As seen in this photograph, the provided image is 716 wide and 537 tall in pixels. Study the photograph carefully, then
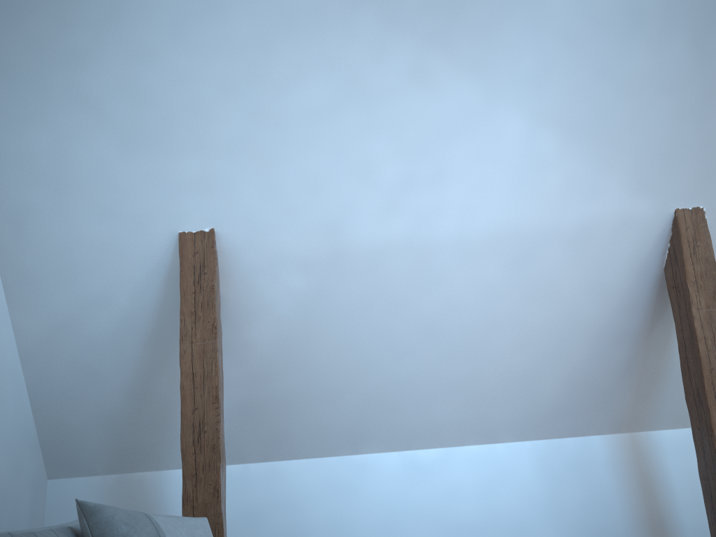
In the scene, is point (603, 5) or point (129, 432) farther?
point (129, 432)

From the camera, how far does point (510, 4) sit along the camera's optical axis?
245 cm

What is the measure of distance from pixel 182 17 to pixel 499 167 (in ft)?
4.64

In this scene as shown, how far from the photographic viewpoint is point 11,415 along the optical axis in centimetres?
264

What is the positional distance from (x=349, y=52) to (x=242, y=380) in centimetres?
154

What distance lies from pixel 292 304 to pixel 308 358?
0.93 feet

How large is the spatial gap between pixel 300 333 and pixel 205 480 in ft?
2.47

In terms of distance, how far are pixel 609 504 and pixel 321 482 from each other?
4.76 ft

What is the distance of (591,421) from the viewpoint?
3.20m

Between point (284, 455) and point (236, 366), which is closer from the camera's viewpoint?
point (236, 366)

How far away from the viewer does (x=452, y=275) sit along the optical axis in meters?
2.83

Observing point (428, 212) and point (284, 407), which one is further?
point (284, 407)

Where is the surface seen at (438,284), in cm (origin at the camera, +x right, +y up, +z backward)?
(37, -8, -284)

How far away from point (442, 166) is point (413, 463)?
59.1 inches

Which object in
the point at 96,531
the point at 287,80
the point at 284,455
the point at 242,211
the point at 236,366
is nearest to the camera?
the point at 96,531

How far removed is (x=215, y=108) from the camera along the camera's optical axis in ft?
8.09

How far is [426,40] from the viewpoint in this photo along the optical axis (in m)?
2.47

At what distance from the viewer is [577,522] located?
10.1ft

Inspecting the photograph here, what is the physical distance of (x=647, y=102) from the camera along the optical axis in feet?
8.69

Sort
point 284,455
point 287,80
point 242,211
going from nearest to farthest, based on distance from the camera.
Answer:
point 287,80 → point 242,211 → point 284,455

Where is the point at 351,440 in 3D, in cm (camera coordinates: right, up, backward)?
(-3, -85, -308)

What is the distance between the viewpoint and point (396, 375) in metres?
2.98

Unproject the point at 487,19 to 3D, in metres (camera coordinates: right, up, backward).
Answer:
(0.51, 0.99, -2.46)
